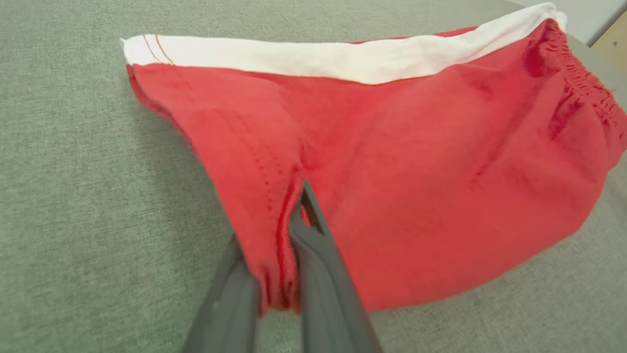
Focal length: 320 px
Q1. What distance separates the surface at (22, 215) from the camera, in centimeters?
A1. 10.2cm

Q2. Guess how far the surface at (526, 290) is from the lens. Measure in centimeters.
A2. 17.6cm

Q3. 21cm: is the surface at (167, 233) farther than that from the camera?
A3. no

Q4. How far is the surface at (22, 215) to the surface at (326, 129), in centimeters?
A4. 13.2cm

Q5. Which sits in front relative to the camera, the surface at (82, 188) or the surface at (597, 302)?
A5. the surface at (82, 188)

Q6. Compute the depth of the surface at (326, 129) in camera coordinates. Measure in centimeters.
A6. 16.3cm

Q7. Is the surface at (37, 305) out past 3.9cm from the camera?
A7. yes

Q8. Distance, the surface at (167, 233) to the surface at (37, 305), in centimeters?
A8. 4.6cm

